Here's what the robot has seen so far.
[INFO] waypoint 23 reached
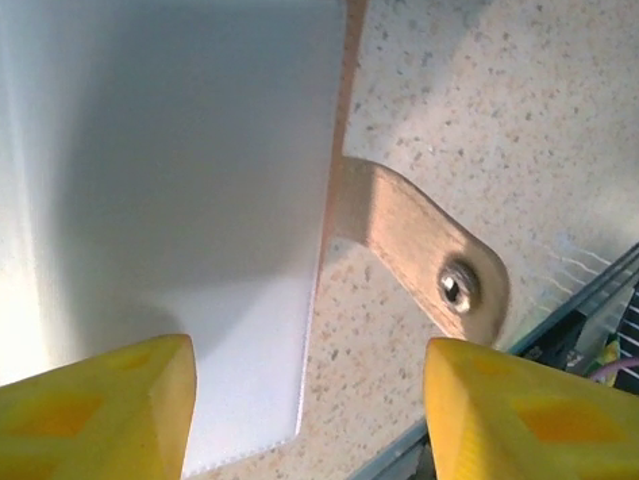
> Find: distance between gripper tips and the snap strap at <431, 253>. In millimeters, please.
around 32 mm
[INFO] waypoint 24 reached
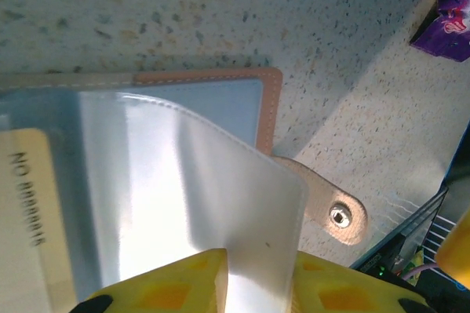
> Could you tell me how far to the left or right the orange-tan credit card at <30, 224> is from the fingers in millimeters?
left 55 mm
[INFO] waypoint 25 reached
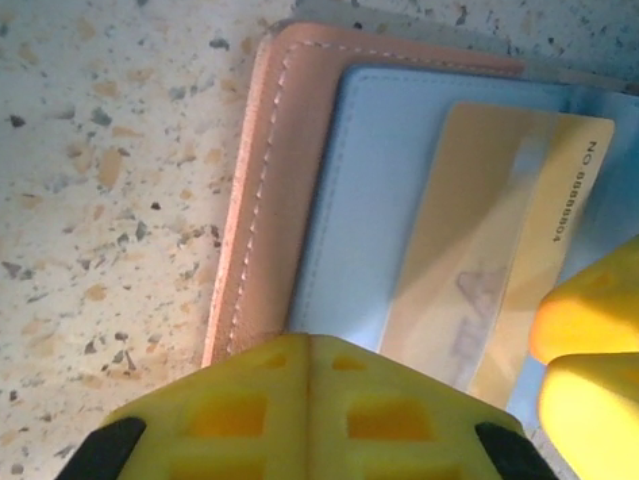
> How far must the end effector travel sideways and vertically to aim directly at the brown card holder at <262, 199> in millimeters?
left 7 mm; up 31 mm
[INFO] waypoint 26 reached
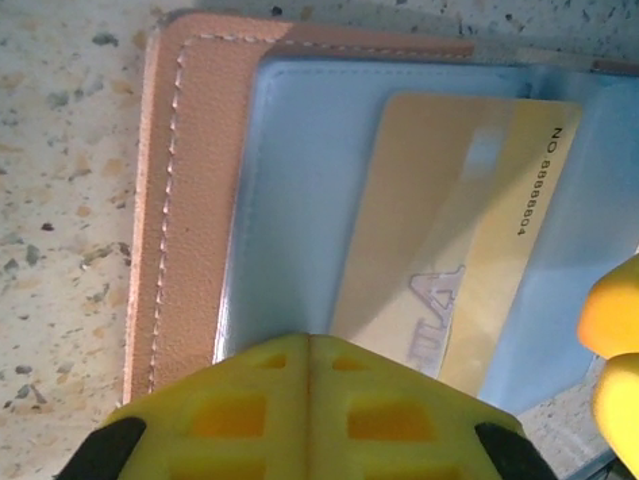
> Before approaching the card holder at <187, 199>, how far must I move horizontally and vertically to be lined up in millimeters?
left 17 mm; up 36 mm
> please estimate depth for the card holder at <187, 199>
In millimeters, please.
around 74 mm
